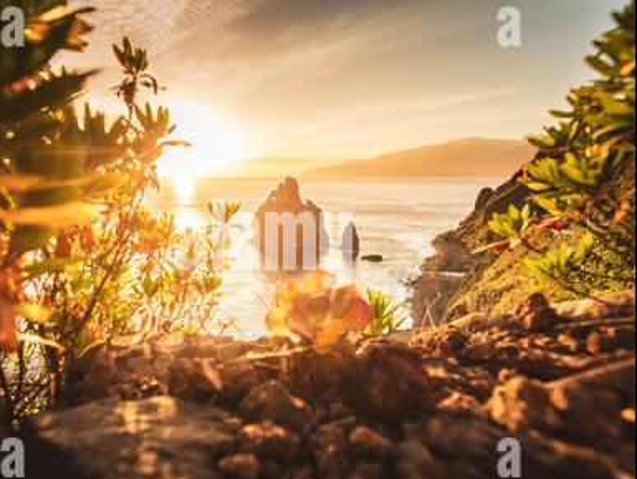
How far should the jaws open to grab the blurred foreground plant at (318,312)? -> 11.4 cm
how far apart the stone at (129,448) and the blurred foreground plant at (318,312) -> 23.8 cm
